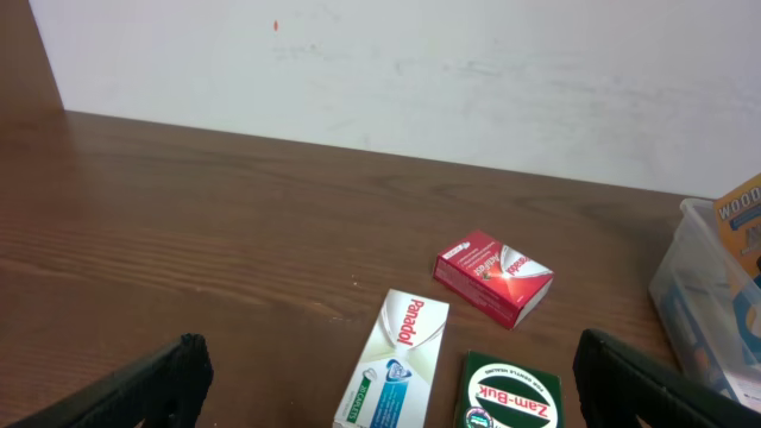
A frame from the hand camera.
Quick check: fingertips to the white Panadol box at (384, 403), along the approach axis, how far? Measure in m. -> Along where the gripper points, the separation between its tips and the white Panadol box at (384, 403) is 0.087 metres.
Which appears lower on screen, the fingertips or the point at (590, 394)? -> In the frame, the point at (590, 394) appears lower than the fingertips.
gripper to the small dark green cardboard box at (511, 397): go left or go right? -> Measured against the claw, the small dark green cardboard box at (511, 397) lies right.
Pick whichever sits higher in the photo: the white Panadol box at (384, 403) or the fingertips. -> The fingertips are higher in the photo.
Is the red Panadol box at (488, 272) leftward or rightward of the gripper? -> Horizontally, the red Panadol box at (488, 272) is offset from the gripper to the right.
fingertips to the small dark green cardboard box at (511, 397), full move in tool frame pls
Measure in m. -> The hand-frame displacement from the fingertips to the small dark green cardboard box at (511, 397) is 0.083 metres to the right, 0.141 metres down and 0.099 metres forward.
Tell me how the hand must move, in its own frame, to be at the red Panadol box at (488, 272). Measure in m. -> The TCP reaches the red Panadol box at (488, 272) after a tool-frame translation of 0.093 metres to the right, 0.125 metres down and 0.215 metres forward.
